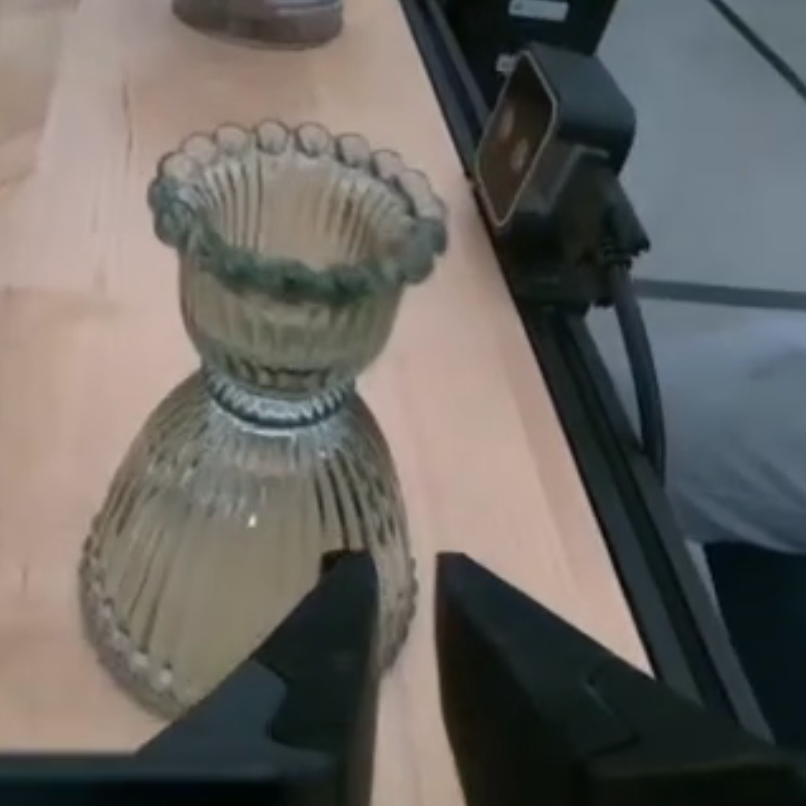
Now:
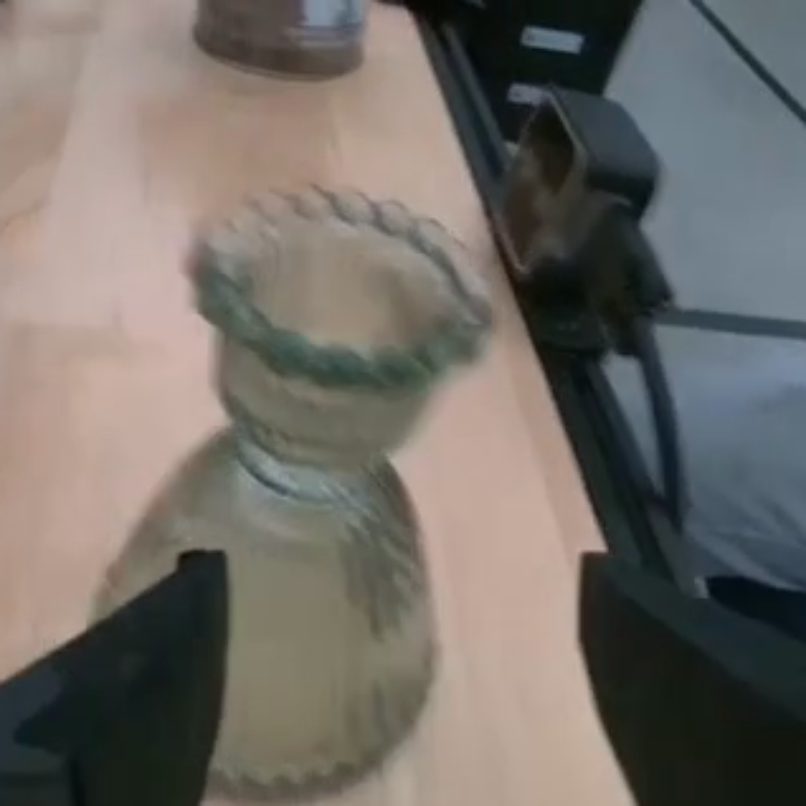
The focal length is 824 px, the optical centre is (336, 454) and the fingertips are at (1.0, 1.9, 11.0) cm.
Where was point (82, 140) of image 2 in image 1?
[64, 110]
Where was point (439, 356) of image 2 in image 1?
[394, 271]
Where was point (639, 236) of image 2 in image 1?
[617, 188]
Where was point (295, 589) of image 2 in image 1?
[266, 526]
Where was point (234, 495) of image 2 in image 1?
[207, 432]
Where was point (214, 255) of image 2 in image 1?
[171, 181]
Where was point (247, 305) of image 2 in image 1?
[203, 227]
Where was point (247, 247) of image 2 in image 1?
[204, 173]
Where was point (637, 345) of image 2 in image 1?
[614, 293]
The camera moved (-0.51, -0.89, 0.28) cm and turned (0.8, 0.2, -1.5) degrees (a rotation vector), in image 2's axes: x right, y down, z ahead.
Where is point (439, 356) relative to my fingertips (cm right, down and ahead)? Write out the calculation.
In image 1: (394, 271)
Lens distortion: small
Without the rotation = (394, 271) rotated by (-0.8, -0.2, 1.5) degrees = (396, 285)
Shift in y = 285 − 356 = -71 px
Pixels from centre = 285 − 454 = -169 px
Depth = (focal length × move down − pixels from centre × move ahead) / shift = (824 × (-0.89) − (-169) × 0.28) / (-71) = (-733.36 − (-47.32)) / (-71) = -686.04 / (-71) = 9.7 cm
Right of the camera = (x − centre x) × depth / focal length = (439 − 336) × 9.7 / 824 = 1.2 cm
Down from the camera = (y − centre y) × depth / focal length = (356 − 454) × 9.7 / 824 = -1.2 cm
Offset = (right, down, depth) − fingertips = (1.2, -1.2, 9.7) − (1.0, 1.9, 11.0) = (0.2, -3.1, -1.3) cm
Would closing now pinch that exact spot? no
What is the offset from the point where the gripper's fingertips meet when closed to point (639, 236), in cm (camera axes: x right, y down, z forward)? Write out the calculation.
In image 1: (617, 188)
Lens distortion: small
Without the rotation = (617, 188) rotated by (-0.8, -0.2, 1.5) degrees = (619, 208)
Shift in y = 208 − 236 = -28 px
Pixels from centre = 208 − 454 = -246 px
Depth = (focal length × move down − pixels from centre × move ahead) / shift = (824 × (-0.89) − (-246) × 0.28) / (-28) = (-733.36 − (-68.88)) / (-28) = -664.48 / (-28) = 23.7 cm
Right of the camera = (x − centre x) × depth / focal length = (639 − 336) × 23.7 / 824 = 8.7 cm
Down from the camera = (y − centre y) × depth / focal length = (236 − 454) × 23.7 / 824 = -6.3 cm
Offset = (right, down, depth) − fingertips = (8.7, -6.3, 23.7) − (1.0, 1.9, 11.0) = (7.7, -8.2, 12.7) cm
Would closing now pinch that exact spot? no
